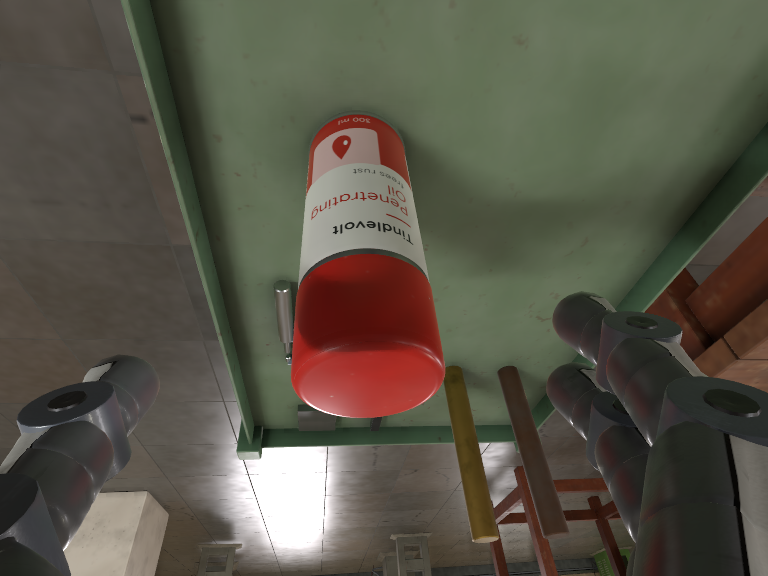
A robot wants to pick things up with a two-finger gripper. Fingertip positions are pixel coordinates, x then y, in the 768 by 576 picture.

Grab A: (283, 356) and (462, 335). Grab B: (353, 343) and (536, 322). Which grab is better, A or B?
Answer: A

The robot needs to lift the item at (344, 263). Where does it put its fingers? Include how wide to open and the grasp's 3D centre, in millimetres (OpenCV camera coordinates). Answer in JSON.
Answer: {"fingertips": [[271, 329], [458, 319]], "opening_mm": 85, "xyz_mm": [-8, 16, 193]}

